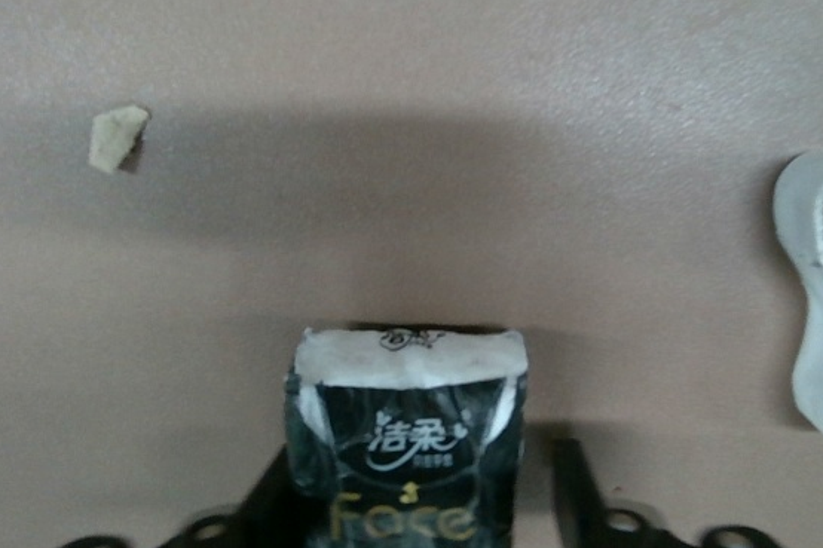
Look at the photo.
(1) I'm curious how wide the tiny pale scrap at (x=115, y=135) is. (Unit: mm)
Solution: Around 11 mm across.
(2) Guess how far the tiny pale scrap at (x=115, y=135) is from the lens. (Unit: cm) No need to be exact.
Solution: Depth: 14 cm.
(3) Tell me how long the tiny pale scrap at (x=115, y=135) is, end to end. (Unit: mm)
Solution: Looks like 18 mm.
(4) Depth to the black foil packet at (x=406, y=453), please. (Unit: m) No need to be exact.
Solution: 0.11 m, roughly.
